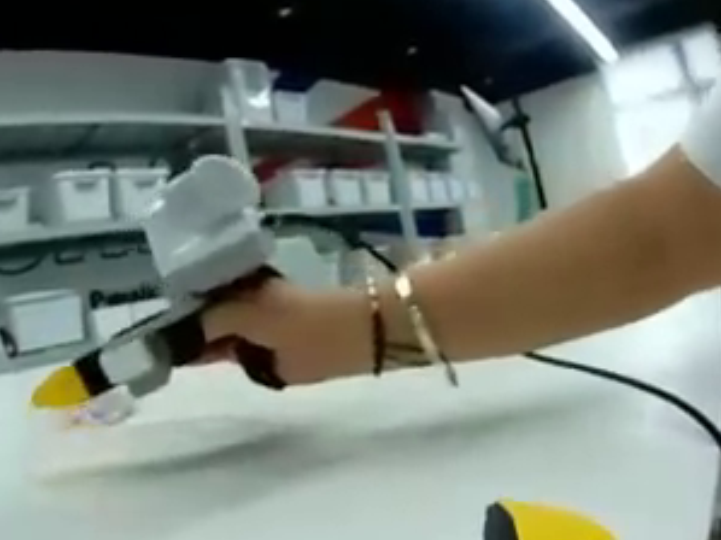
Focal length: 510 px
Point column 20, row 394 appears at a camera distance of 62.6 cm.
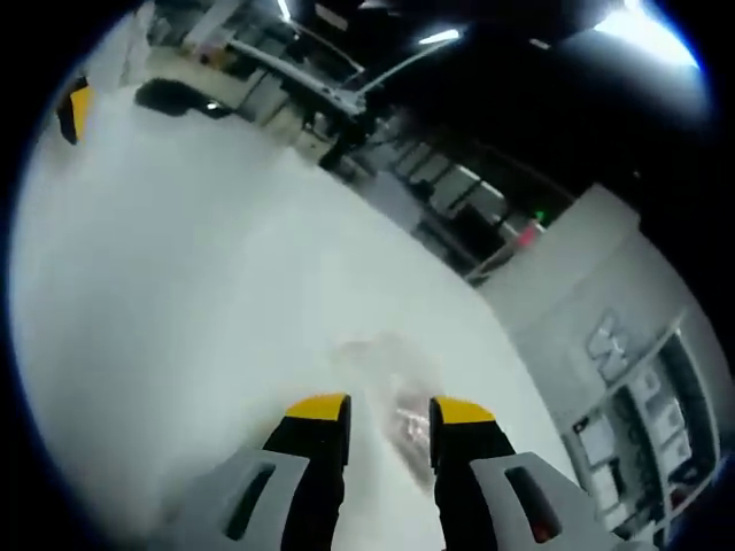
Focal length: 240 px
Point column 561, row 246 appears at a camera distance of 201.2 cm.
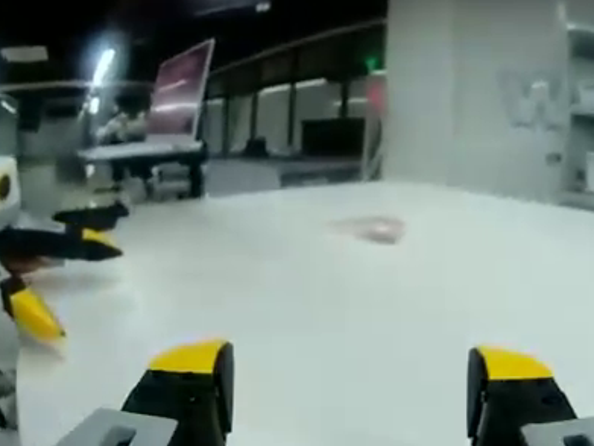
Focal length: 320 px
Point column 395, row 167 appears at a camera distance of 281.5 cm.
